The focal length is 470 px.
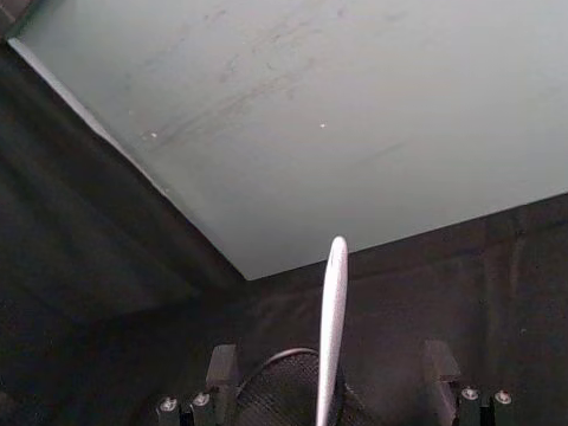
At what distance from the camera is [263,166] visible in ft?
2.898

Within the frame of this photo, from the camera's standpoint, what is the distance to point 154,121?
2.959 feet

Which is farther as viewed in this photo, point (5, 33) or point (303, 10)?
point (5, 33)

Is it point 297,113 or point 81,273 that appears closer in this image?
point 297,113

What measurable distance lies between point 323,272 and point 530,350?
0.782 ft

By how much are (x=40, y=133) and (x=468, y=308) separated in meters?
0.849

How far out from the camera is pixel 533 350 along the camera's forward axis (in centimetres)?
30.2

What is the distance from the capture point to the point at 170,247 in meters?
1.024

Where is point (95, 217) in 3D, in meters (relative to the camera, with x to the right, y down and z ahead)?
(-0.388, 0.008, 0.970)

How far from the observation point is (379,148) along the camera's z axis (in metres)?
0.773

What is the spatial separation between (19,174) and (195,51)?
1.406 feet

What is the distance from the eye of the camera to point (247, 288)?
59.4cm

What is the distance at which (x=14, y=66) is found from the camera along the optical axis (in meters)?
0.865

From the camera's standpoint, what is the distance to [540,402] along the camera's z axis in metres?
0.278

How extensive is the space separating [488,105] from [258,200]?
1.544 feet

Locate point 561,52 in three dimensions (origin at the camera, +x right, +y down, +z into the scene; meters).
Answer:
(0.361, -0.209, 0.581)

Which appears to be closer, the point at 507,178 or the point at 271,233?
the point at 507,178

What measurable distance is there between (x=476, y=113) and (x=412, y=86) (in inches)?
4.01

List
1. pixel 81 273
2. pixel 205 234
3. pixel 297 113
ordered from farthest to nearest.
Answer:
pixel 205 234 > pixel 81 273 > pixel 297 113

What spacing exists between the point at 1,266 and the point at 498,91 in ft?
2.965

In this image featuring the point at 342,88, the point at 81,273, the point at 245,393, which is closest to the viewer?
the point at 245,393

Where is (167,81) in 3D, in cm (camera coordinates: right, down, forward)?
(-20.7, -23.6, 82.4)

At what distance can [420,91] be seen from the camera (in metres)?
0.681
